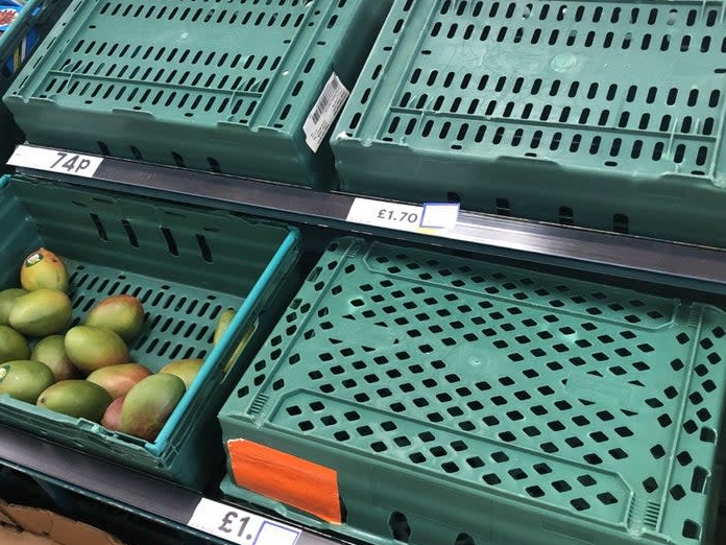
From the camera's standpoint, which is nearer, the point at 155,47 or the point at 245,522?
the point at 245,522

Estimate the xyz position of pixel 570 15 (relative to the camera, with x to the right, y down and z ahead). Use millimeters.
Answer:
(350, -435, 1282)

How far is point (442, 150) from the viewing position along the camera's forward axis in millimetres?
1193

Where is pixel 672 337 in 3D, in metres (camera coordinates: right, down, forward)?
(0.46, 0.10, 1.15)

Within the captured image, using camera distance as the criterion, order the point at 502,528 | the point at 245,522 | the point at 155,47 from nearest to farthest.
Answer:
the point at 502,528 → the point at 245,522 → the point at 155,47

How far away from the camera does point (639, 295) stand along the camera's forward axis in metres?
1.23

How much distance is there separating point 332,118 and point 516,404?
63cm

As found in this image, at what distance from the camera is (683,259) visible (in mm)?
1114

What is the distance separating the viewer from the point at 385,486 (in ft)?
3.56

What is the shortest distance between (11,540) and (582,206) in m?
1.34

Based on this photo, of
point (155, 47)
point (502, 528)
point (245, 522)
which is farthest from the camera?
point (155, 47)

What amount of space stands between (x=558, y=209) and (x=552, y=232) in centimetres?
4

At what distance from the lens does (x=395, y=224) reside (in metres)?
1.27

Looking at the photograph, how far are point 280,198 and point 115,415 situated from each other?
49cm

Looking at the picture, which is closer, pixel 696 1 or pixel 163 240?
pixel 696 1

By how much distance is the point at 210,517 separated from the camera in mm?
1232

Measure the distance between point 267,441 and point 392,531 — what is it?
0.76ft

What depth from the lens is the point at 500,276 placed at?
52.4 inches

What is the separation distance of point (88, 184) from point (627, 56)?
3.51 ft

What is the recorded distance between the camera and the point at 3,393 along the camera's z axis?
1431 millimetres

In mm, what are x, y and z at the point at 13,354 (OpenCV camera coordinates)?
(-729, 171, 1559)

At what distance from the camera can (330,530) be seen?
1.17m

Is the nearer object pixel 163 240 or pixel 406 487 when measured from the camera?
pixel 406 487
